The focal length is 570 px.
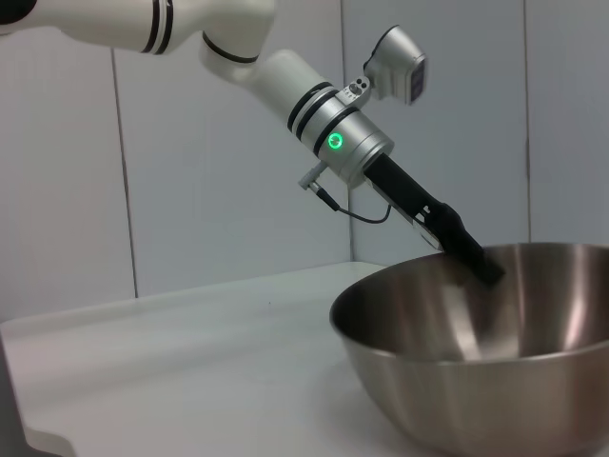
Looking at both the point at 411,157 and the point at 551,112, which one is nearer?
the point at 551,112

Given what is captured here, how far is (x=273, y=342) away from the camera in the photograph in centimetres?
62.4

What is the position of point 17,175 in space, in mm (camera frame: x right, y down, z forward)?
(-401, -74, 795)

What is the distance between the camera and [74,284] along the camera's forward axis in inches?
33.22

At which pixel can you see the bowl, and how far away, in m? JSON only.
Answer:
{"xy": [476, 334], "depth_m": 0.492}

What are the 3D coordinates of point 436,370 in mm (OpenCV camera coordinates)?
(70, 79, 324)

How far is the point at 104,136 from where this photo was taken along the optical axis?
2.774 feet

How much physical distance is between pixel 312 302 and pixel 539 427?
49.3 centimetres

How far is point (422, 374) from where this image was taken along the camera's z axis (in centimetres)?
33.0

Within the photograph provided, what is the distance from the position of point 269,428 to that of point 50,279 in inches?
21.17

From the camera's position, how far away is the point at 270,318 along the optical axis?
2.382ft

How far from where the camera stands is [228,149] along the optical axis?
943 mm

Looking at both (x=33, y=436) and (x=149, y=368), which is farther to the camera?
(x=149, y=368)

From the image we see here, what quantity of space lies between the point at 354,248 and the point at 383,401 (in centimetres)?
71.8

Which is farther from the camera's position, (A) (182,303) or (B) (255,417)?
(A) (182,303)

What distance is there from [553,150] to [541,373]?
1.498ft

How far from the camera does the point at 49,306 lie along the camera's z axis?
2.718 feet

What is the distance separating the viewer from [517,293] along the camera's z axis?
49.0 centimetres
